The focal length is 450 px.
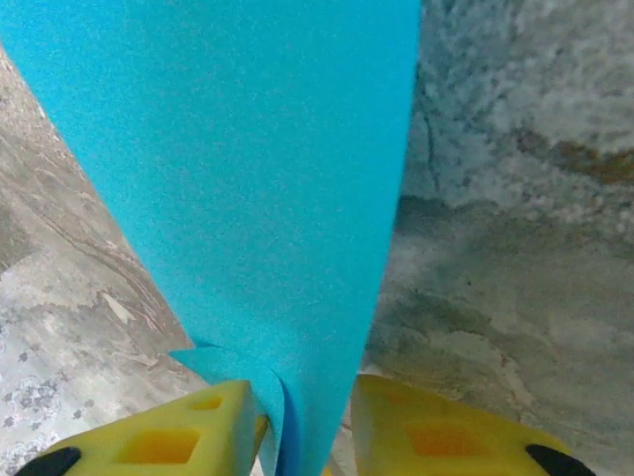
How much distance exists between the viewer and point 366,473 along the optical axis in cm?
7.9

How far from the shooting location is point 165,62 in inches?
2.78

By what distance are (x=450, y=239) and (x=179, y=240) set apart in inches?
2.64

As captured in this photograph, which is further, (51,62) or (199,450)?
(51,62)

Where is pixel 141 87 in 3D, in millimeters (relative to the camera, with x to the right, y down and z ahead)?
(-31, -27, 78)

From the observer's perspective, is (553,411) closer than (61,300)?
Yes

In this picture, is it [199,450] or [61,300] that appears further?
[61,300]

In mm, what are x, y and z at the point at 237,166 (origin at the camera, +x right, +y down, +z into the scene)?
(-14, -12, 76)

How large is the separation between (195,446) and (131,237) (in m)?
0.075

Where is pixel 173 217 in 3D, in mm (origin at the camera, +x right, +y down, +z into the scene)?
(-33, -5, 102)

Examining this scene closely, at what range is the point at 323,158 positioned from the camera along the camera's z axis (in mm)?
63

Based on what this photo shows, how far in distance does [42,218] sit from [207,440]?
0.521 ft

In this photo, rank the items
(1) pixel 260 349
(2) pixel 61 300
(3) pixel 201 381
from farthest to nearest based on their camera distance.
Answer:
(2) pixel 61 300 → (3) pixel 201 381 → (1) pixel 260 349

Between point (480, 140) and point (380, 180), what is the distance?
0.014 metres

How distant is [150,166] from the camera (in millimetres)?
94

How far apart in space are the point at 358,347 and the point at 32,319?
42.1 cm

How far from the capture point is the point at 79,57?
0.277ft

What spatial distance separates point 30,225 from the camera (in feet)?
0.666

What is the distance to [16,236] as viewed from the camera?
0.235m

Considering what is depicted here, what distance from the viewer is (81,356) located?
1.170ft

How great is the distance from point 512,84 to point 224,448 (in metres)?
0.061

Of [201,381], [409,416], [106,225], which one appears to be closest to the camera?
[409,416]

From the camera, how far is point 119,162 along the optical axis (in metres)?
0.101
